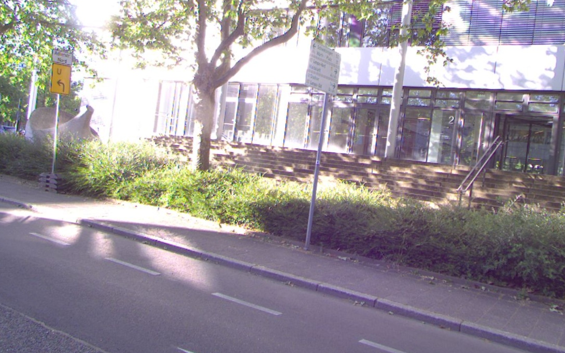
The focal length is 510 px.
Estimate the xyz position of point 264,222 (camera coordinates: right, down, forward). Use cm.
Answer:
(-35, 88, 1034)

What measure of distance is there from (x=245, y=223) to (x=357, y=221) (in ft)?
7.80

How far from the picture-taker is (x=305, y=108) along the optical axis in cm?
2670

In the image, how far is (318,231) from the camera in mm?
9482

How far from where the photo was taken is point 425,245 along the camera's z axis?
27.5 ft

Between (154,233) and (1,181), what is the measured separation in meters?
7.84

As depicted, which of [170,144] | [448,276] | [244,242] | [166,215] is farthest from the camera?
[170,144]

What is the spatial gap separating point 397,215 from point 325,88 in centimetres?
254

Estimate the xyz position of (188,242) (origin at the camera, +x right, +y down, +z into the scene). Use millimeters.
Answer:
(-1604, 1094, 8984)

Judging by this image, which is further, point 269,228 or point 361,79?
point 361,79

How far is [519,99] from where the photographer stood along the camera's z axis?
78.3 ft

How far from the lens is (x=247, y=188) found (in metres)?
11.3

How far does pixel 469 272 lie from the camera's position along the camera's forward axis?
7.91 meters

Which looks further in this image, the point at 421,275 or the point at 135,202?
the point at 135,202

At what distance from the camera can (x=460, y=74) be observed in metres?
20.7

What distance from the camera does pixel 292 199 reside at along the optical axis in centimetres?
1032

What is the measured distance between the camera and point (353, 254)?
29.6 ft

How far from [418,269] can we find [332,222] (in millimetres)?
1878

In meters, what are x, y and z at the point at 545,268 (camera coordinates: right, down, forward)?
(3.79, 1.28, 7.21)

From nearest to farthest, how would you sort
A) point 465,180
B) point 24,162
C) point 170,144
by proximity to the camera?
point 24,162
point 465,180
point 170,144

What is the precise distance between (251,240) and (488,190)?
27.6ft

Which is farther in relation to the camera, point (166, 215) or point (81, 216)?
point (166, 215)

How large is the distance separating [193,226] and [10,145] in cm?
818
